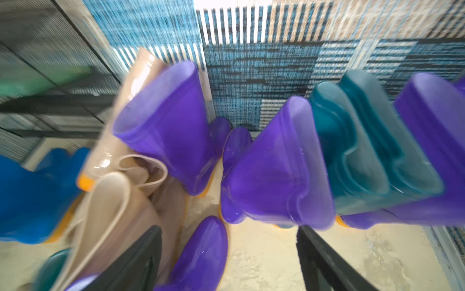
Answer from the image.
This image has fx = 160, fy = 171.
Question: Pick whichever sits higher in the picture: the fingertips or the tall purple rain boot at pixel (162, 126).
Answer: The tall purple rain boot at pixel (162, 126).

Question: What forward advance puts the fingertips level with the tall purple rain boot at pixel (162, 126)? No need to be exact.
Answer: ~16 cm.

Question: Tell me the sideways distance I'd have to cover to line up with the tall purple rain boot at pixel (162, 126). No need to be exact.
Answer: Left by 10 cm.

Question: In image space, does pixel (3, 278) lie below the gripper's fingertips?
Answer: Yes.

